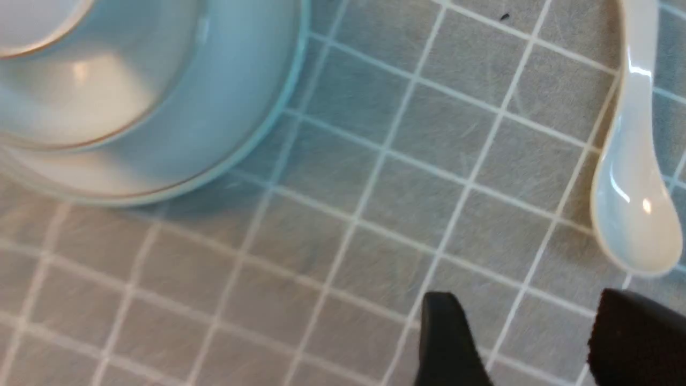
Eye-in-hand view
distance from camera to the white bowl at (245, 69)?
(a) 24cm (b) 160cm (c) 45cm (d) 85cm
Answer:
(a)
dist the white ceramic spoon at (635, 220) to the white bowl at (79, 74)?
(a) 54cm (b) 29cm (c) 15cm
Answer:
(b)
